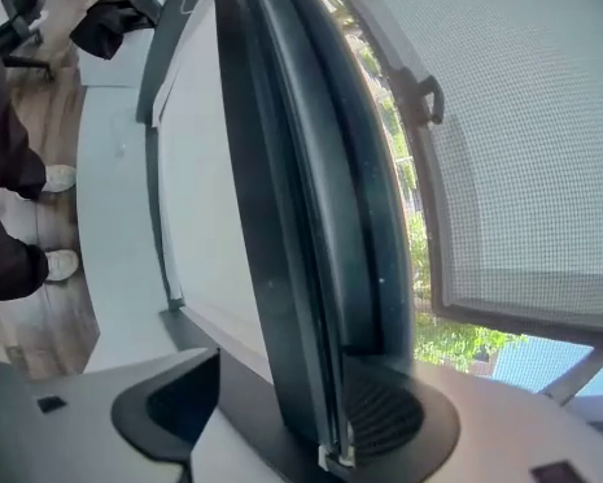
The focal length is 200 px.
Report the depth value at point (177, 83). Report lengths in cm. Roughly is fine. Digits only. 54
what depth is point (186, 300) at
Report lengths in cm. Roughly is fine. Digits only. 72
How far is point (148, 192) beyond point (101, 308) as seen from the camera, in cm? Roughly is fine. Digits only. 18
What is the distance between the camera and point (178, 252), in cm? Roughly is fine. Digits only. 69
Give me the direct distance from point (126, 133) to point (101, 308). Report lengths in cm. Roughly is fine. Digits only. 79
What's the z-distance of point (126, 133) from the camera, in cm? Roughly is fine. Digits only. 64
